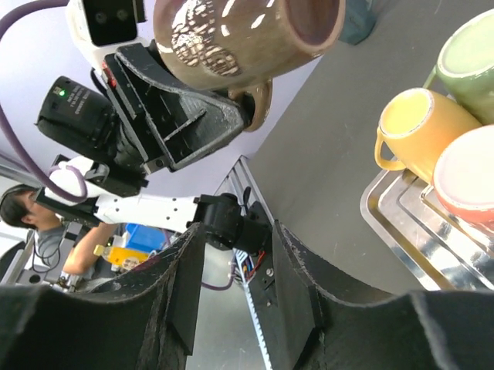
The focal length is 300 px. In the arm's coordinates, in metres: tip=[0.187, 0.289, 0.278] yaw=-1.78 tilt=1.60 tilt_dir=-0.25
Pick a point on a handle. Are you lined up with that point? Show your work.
Handle: at (387, 165)
Where the gripper would land, going straight down: (472, 332)
Gap right in the picture ≈ 0.004 m
Gap up in the picture ≈ 0.197 m
Picture right, in the arm's axes = (cos(yaw), sin(yaw)) = (cos(-1.78), sin(-1.78)) = (-0.208, -0.978)
Picture up, in the arm's axes = (-sin(yaw), cos(yaw)) = (0.978, -0.208)
Move = gap right × picture right + gap up × picture up = 0.004 × (-0.208, -0.978) + 0.197 × (0.978, -0.208) = (0.192, -0.045) m
Goal = tip + move = (0.187, 0.289) + (0.192, -0.045) = (0.379, 0.244) m
Length of the move = √(0.192² + (-0.045)²) = 0.197 m
Lined up (within 0.02 m)? 0.197 ≥ 0.02, so no
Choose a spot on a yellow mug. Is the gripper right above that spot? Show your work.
Yellow mug: at (421, 121)
Where the gripper would land, going straight down: (472, 332)
Gap right in the picture ≈ 0.073 m, after correcting for the viewing angle (in raw pixels, the point is left of the landing spot)
Gap up in the picture ≈ 0.147 m
Picture right, in the arm's axes = (cos(yaw), sin(yaw)) = (cos(-1.78), sin(-1.78)) = (-0.208, -0.978)
Picture up, in the arm's axes = (-sin(yaw), cos(yaw)) = (0.978, -0.208)
Move = gap right × picture right + gap up × picture up = 0.073 × (-0.208, -0.978) + 0.147 × (0.978, -0.208) = (0.129, -0.102) m
Goal = tip + move = (0.187, 0.289) + (0.129, -0.102) = (0.316, 0.187) m
Length of the move = √(0.129² + (-0.102)²) = 0.164 m
Lined up (within 0.02 m)? 0.164 ≥ 0.02, so no
